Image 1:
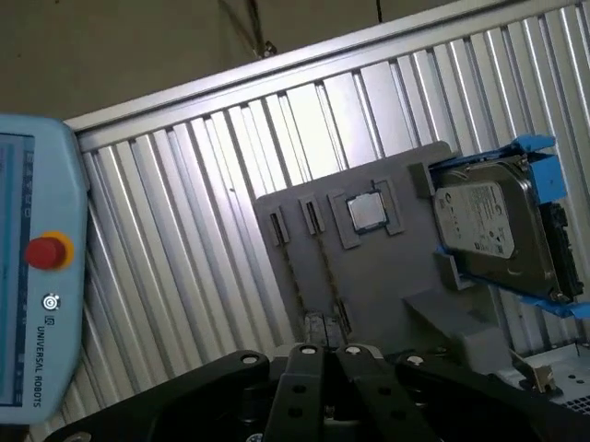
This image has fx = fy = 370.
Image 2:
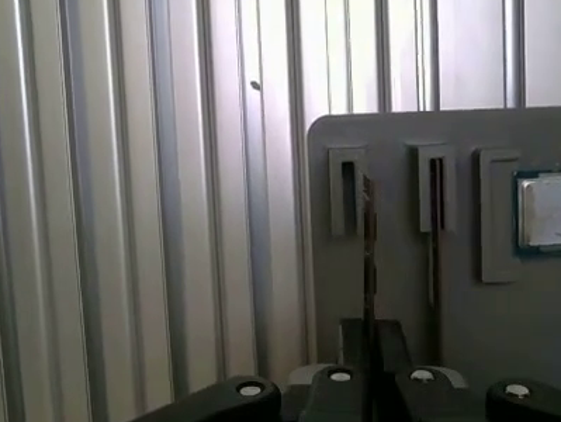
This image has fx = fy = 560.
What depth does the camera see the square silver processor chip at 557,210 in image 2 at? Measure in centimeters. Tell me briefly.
About 22.5 centimetres.
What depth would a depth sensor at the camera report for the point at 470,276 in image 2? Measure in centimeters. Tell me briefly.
The camera is 24.1 centimetres from the point at 470,276 in image 2.
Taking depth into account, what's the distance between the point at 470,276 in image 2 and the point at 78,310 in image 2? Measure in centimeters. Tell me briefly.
Looks like 18.0 centimetres.
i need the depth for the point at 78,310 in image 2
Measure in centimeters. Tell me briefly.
The point at 78,310 in image 2 sits about 26.7 centimetres away.
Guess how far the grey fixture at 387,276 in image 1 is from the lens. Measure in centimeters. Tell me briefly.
About 37.5 centimetres.
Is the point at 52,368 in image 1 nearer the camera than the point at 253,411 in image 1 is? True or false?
false
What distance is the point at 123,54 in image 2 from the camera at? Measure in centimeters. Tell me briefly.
25.0 centimetres from the camera.
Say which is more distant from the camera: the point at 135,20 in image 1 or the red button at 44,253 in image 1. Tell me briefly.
The farther one is the point at 135,20 in image 1.
